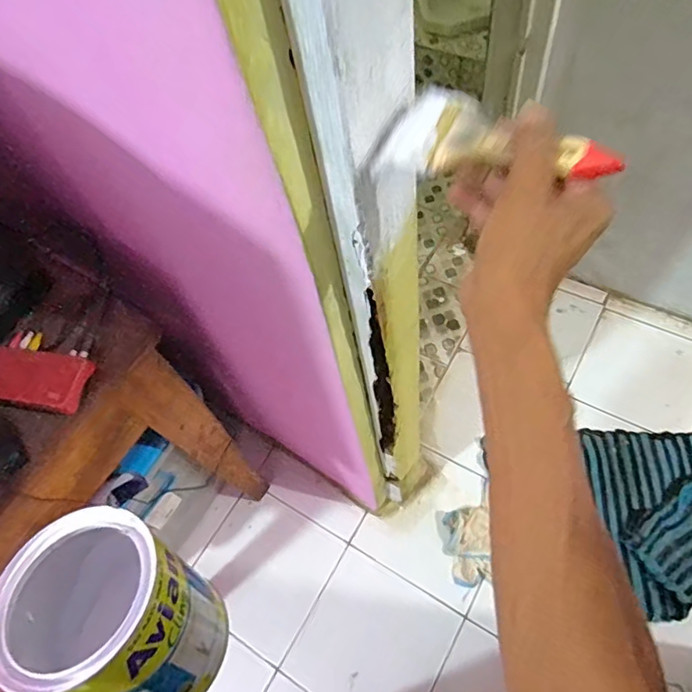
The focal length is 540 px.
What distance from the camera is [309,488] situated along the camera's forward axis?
1.34 meters

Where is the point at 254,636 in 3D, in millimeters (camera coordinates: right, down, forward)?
(-206, 652, 1203)

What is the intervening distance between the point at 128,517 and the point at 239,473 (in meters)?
1.03

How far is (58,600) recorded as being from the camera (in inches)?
15.34

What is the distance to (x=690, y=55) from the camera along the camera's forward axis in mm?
1028

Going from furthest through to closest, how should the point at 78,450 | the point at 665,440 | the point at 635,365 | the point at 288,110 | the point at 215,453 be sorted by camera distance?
the point at 635,365, the point at 665,440, the point at 215,453, the point at 78,450, the point at 288,110

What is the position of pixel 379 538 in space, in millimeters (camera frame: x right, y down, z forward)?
(80, 455, 1265)

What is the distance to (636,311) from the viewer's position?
1460 millimetres

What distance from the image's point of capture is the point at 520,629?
0.28 metres

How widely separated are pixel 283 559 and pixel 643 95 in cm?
129.4

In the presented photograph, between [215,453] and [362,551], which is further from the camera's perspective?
[362,551]

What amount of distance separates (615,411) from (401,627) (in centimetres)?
75.3

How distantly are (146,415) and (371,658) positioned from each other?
749mm

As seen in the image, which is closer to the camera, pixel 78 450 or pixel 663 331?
pixel 78 450

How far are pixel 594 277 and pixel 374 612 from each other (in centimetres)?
107.6

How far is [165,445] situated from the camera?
98.9 cm

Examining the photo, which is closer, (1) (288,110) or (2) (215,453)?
(1) (288,110)

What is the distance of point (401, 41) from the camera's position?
0.36 meters

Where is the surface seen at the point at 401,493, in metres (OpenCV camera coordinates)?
(0.131, 0.351, 1.276)

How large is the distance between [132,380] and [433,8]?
2.02m

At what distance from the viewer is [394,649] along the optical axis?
114.1 centimetres

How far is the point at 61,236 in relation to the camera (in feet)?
2.70

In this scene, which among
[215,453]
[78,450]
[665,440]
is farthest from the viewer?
[665,440]
